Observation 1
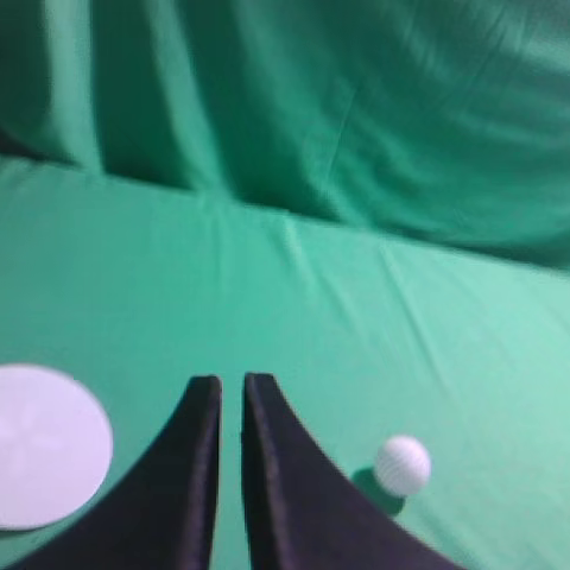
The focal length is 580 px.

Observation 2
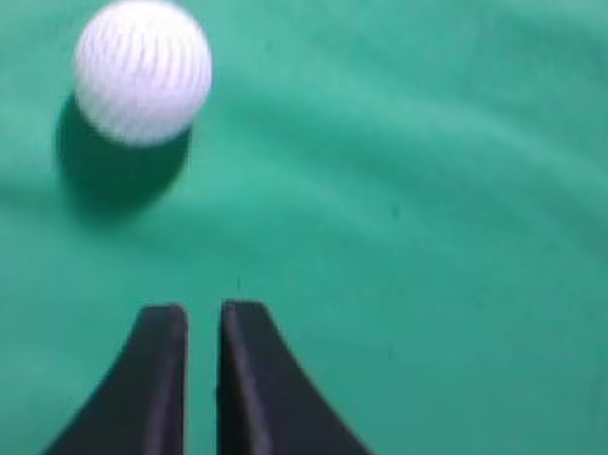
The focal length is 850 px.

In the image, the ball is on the left.
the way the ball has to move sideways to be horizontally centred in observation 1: left.
